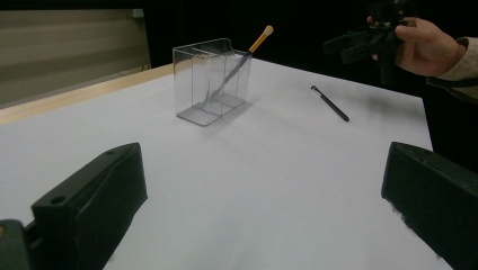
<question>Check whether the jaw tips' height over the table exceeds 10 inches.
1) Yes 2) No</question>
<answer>2)</answer>
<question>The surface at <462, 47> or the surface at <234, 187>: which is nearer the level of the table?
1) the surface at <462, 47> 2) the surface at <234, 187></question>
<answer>2)</answer>
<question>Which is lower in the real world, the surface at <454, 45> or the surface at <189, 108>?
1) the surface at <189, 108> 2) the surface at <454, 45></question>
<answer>1)</answer>
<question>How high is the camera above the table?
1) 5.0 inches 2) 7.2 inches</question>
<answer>2)</answer>
